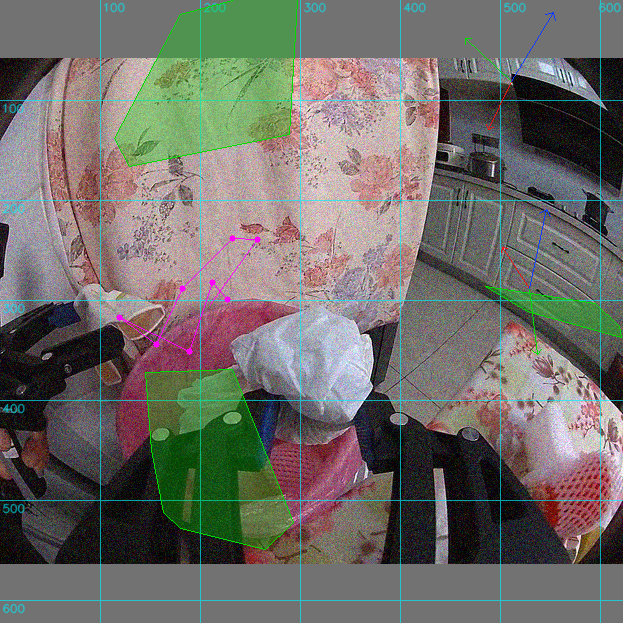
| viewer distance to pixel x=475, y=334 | 1123 millimetres |
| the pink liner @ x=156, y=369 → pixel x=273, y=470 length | 188 millimetres |
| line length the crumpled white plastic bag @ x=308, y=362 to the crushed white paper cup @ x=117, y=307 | 128 millimetres |
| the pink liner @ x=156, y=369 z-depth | 225 millimetres |
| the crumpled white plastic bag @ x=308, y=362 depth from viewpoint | 90 millimetres |
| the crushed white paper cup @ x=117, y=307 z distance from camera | 116 millimetres |
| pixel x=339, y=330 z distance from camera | 100 millimetres |
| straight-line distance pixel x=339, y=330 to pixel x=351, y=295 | 404 millimetres |
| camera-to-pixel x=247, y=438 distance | 71 millimetres |
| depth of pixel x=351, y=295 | 495 millimetres |
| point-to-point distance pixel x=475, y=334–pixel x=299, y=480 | 1291 millimetres |
